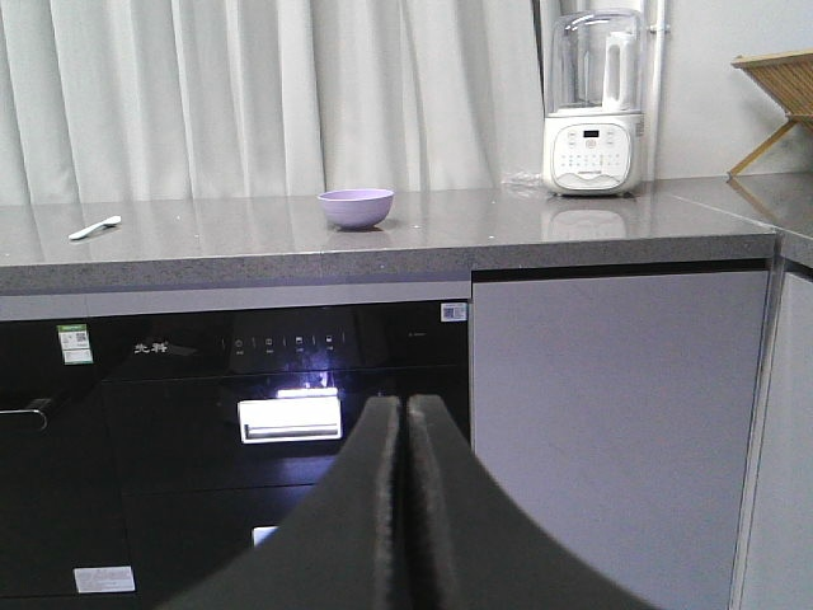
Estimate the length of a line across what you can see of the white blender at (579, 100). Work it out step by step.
Actual size ≈ 19.0 cm
Edges: (545, 99), (640, 103)
Apparent size = √((640 - 545)² + (103 - 99)²) = 95 px
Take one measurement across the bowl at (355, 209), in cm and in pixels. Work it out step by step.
Actual size ≈ 11.2 cm
Edges: (323, 209), (389, 209)
Apparent size = 389 - 323 = 66 px
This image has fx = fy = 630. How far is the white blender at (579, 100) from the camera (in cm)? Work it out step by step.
Depth = focal length · actual size / apparent size = 630 · 19.0 / 95 = 126.0 cm
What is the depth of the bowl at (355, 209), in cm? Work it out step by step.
Depth = focal length · actual size / apparent size = 630 · 11.2 / 66 = 106.9 cm
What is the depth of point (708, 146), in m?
1.45
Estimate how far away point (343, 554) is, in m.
0.06
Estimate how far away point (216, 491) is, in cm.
105.7
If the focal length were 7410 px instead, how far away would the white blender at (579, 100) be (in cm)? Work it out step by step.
Depth = focal length · actual size / apparent size = 7410 · 19.0 / 95 = 1482.0 cm
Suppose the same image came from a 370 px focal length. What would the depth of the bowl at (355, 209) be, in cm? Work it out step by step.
Depth = focal length · actual size / apparent size = 370 · 11.2 / 66 = 62.8 cm
